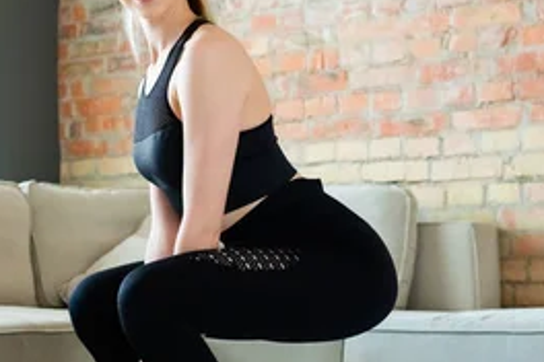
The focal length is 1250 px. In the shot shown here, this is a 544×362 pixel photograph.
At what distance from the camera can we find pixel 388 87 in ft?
13.1

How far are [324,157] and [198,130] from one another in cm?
212

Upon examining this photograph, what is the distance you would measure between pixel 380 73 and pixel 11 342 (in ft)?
5.70

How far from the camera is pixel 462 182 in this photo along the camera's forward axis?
383 cm

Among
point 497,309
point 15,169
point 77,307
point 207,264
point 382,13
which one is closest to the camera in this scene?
point 207,264

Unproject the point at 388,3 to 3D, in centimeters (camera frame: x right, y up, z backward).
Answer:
(37, 57, -401)

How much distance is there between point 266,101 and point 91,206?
171 centimetres

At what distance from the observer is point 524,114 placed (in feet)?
12.3

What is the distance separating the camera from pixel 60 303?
358 cm

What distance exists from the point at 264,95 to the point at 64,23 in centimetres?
297

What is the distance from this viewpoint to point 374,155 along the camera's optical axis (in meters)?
4.01

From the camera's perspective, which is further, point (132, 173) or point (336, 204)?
point (132, 173)

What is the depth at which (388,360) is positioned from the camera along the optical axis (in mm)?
2965

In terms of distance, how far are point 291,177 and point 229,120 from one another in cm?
23

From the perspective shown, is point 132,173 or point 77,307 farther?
point 132,173

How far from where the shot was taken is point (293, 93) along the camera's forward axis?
421cm

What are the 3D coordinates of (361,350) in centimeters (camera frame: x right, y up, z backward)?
(22, -41, -301)

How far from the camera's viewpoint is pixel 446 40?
12.8 ft

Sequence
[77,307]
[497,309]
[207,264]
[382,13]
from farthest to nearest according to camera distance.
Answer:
[382,13]
[497,309]
[77,307]
[207,264]

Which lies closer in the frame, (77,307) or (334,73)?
(77,307)

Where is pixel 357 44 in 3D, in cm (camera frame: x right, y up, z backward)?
(28, 44, -407)

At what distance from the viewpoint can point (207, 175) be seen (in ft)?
6.61

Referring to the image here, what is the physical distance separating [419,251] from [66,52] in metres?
2.00
